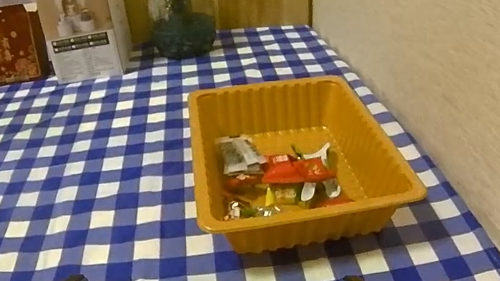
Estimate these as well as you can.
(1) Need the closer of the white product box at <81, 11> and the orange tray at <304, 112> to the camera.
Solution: The orange tray
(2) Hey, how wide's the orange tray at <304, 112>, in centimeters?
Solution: 21.8 cm
